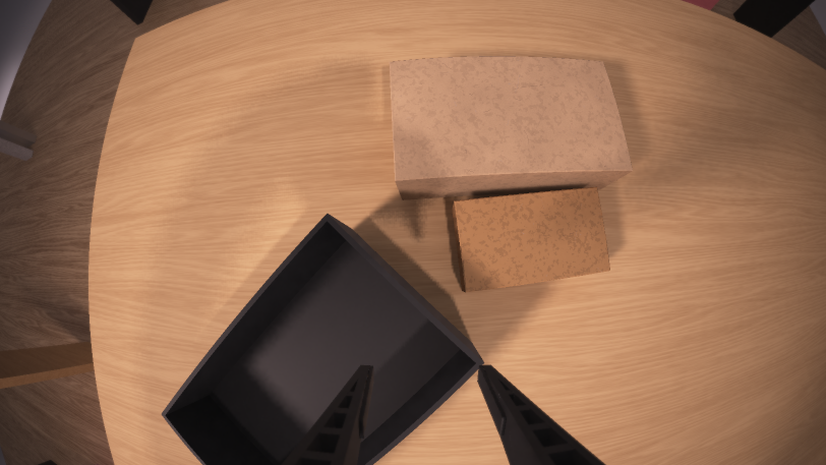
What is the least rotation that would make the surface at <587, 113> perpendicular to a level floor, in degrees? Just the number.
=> 90
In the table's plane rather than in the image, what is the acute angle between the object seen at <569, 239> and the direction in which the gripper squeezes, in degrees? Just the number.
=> 7
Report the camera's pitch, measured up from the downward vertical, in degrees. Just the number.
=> 8
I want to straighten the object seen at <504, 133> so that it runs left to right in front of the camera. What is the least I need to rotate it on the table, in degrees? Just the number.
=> 4
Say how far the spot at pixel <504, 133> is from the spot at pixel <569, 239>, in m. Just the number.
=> 0.09
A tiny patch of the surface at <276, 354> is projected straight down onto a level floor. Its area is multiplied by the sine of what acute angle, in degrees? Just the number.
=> 90
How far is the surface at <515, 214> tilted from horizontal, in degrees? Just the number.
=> 0
